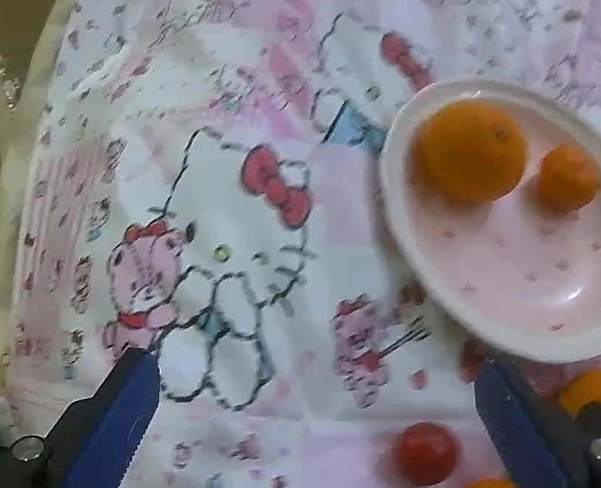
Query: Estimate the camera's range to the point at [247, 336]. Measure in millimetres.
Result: 201 mm
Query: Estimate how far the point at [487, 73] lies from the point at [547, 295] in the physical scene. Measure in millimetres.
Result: 175 mm
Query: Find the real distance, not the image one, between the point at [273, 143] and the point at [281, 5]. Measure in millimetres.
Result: 127 mm
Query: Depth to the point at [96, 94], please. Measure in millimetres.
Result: 277 mm
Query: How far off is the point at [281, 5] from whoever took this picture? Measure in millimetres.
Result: 292 mm
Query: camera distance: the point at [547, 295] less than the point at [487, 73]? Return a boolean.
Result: True
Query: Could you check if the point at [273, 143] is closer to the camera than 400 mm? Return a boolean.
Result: True
